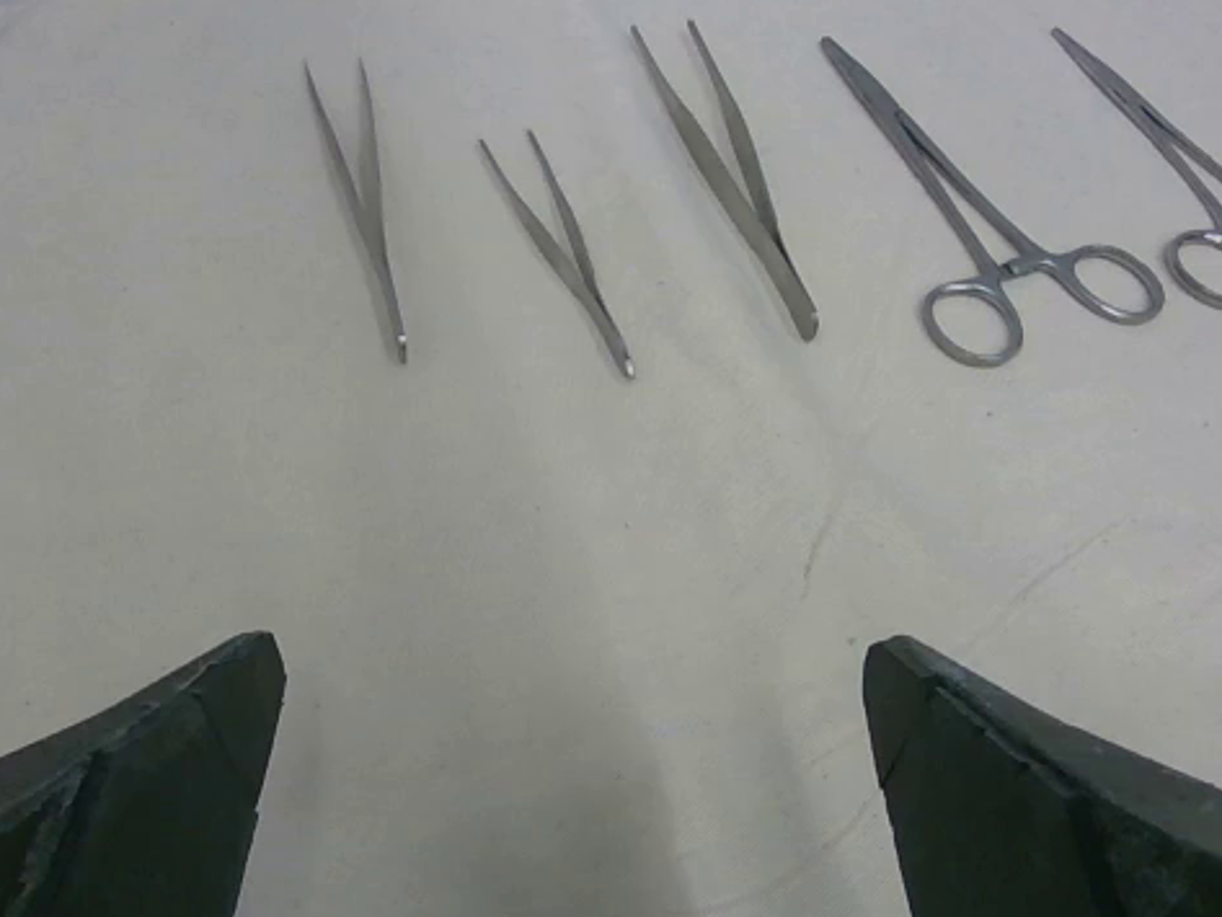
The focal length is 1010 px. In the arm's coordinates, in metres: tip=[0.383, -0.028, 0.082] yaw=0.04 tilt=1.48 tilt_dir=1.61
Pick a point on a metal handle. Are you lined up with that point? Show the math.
Metal handle: pixel (1220, 241)
Spot straight below the gripper: (584, 806)
Offset right in the picture ≈ 0.180 m
Offset up in the picture ≈ 0.160 m
Picture right, in the arm's axes = (cos(yaw), sin(yaw)) = (cos(0.04), sin(0.04)) = (0.999, 0.040)
Picture up, in the arm's axes = (-sin(yaw), cos(yaw)) = (-0.040, 0.999)
Move = offset right × picture right + offset up × picture up = 0.180 × (0.999, 0.040) + 0.160 × (-0.040, 0.999) = (0.173, 0.167) m
Target = tip + move = (0.383, -0.028) + (0.173, 0.167) = (0.556, 0.139) m
Length of the move = √(0.173² + 0.167²) = 0.240 m
Lined up (within 0.02 m)? 0.240 ≥ 0.02, so no
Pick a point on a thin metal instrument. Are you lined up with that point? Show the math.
Thin metal instrument: pixel (750, 210)
Spot straight below the gripper: (584, 806)
Offset right in the picture ≈ 0.048 m
Offset up in the picture ≈ 0.172 m
Picture right, in the arm's axes = (cos(yaw), sin(yaw)) = (cos(0.04), sin(0.04)) = (0.999, 0.040)
Picture up, in the arm's axes = (-sin(yaw), cos(yaw)) = (-0.040, 0.999)
Move = offset right × picture right + offset up × picture up = 0.048 × (0.999, 0.040) + 0.172 × (-0.040, 0.999) = (0.041, 0.174) m
Target = tip + move = (0.383, -0.028) + (0.041, 0.174) = (0.424, 0.146) m
Length of the move = √(0.041² + 0.174²) = 0.179 m
Lined up (within 0.02 m)? 0.179 ≥ 0.02, so no
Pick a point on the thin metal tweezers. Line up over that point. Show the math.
Thin metal tweezers: pixel (365, 202)
Spot straight below the gripper: (584, 806)
Offset right in the picture ≈ -0.063 m
Offset up in the picture ≈ 0.175 m
Picture right, in the arm's axes = (cos(yaw), sin(yaw)) = (cos(0.04), sin(0.04)) = (0.999, 0.040)
Picture up, in the arm's axes = (-sin(yaw), cos(yaw)) = (-0.040, 0.999)
Move = offset right × picture right + offset up × picture up = -0.063 × (0.999, 0.040) + 0.175 × (-0.040, 0.999) = (-0.070, 0.172) m
Target = tip + move = (0.383, -0.028) + (-0.070, 0.172) = (0.313, 0.144) m
Length of the move = √((-0.070)² + 0.172²) = 0.186 m
Lined up already (within 0.02 m)? 0.186 ≥ 0.02, so no
